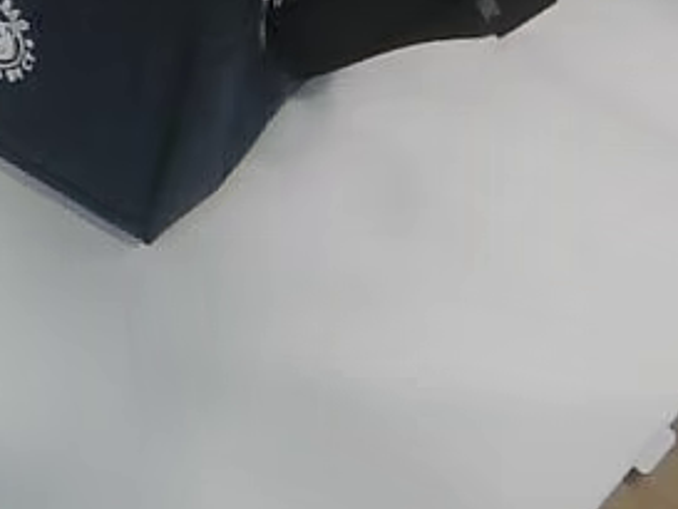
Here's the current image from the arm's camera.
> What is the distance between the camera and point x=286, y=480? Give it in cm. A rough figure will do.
40 cm
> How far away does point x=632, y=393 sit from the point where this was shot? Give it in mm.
431 mm
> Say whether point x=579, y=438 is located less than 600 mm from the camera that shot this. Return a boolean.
True
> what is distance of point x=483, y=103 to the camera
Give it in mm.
492 mm
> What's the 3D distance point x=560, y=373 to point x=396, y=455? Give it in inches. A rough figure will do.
3 in
